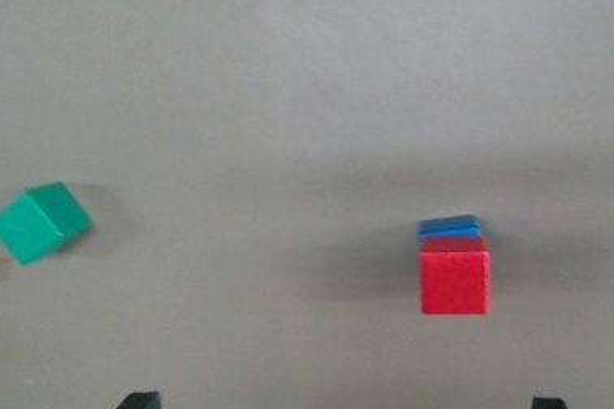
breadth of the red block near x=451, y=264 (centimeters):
4.9
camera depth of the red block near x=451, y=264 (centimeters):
45.7
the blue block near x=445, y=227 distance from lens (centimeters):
51.7
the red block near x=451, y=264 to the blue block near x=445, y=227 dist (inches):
2.5
